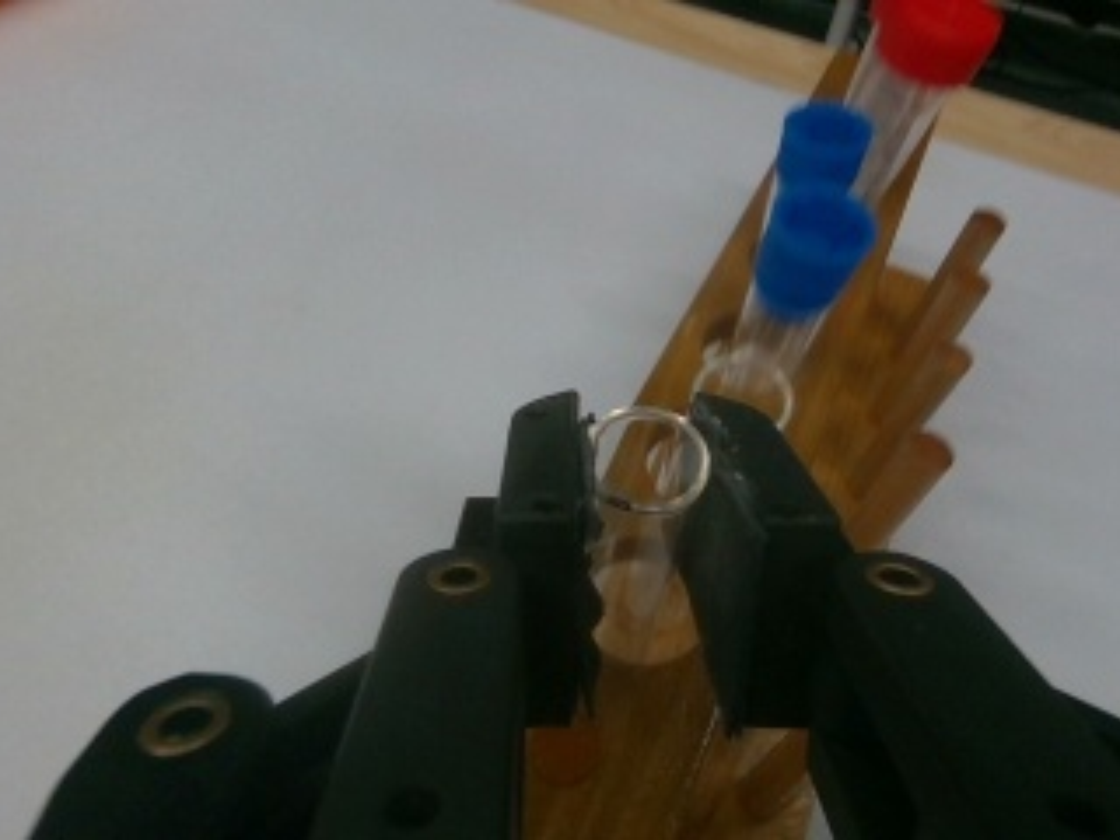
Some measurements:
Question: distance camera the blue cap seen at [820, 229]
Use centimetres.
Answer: 12.7 cm.

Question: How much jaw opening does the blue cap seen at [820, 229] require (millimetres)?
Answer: 15 mm.

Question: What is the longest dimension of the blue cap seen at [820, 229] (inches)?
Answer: 0.9 in.

